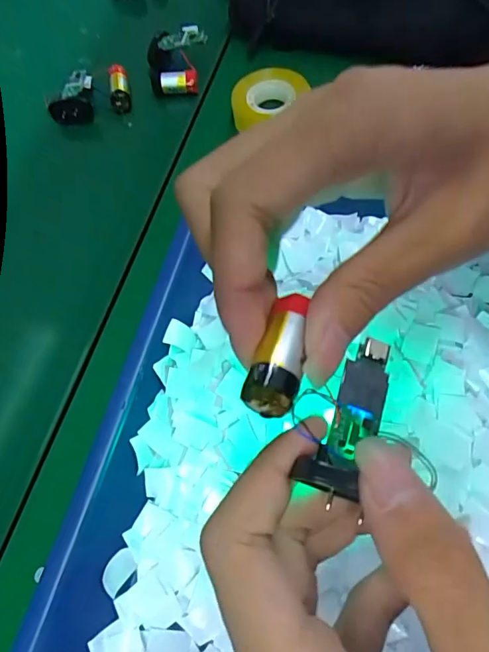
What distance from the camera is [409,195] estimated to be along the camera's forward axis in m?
0.130

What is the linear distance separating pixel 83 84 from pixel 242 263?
0.324 meters

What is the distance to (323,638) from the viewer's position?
97mm

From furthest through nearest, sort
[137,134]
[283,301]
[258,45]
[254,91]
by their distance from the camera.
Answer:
1. [137,134]
2. [258,45]
3. [254,91]
4. [283,301]

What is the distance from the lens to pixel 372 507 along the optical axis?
0.107 m

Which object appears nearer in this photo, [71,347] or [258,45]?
[258,45]

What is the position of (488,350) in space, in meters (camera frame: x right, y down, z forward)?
(0.129, 0.013, 0.233)

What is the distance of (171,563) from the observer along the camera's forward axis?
8.27 inches

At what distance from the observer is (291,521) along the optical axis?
13.0cm

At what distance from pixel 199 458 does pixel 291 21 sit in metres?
0.339

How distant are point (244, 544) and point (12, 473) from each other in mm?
794

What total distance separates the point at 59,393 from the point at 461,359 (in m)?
0.743

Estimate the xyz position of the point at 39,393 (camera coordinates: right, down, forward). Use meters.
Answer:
(-0.371, 0.122, 0.795)

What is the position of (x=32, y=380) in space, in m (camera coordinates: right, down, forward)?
(-0.381, 0.098, 0.790)

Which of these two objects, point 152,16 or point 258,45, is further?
point 152,16

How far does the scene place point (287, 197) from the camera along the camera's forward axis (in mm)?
116

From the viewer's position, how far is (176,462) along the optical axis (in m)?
0.221

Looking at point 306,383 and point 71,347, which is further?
point 71,347

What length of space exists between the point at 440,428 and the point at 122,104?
12.87 inches

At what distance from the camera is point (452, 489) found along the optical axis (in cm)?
20.7

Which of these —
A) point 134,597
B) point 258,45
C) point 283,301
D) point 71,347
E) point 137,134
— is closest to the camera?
point 283,301

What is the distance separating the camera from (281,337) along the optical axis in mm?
125

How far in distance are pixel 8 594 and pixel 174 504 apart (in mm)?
620
